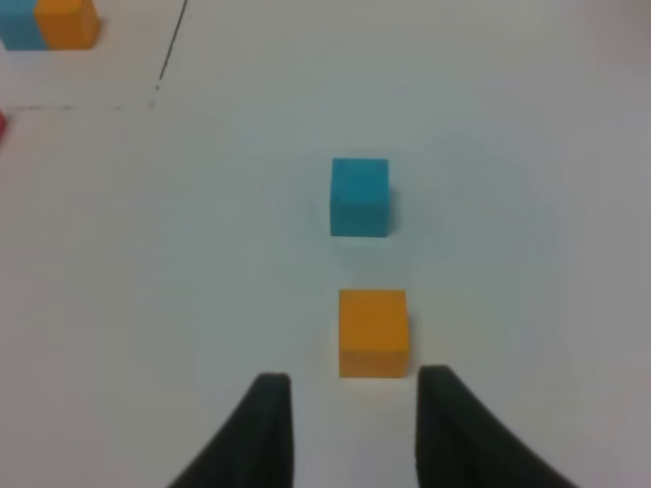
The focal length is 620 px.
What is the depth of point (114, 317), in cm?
39.7
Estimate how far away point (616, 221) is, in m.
0.456
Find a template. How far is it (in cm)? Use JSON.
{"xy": [50, 22], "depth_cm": 54.7}
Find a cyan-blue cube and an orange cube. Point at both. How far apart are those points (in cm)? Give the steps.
Cyan-blue cube: pixel (360, 197), depth: about 40.8 cm
Orange cube: pixel (372, 331), depth: about 35.1 cm
Gap across the image: about 8.1 cm
Depth gap = 40.8 - 35.1 = 5.7 cm
Distance = sqrt(gap across the image^2 + depth gap^2) = sqrt(8.1^2 + 5.7^2) = 9.9 cm
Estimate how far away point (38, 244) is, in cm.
43.1
